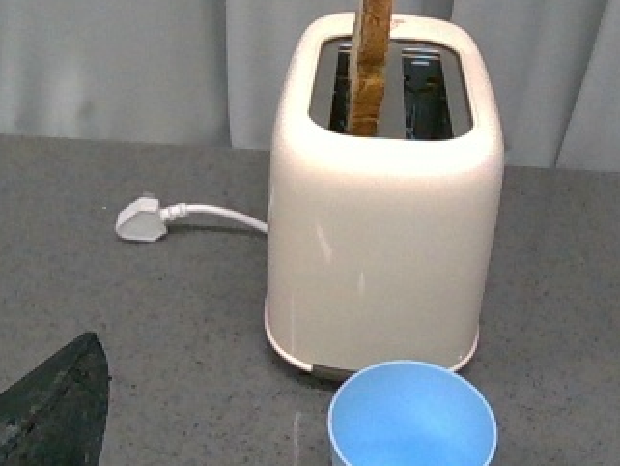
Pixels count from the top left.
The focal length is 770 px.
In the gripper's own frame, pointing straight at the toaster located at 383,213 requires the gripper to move down.
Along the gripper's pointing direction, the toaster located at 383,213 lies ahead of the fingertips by 27.4 centimetres.
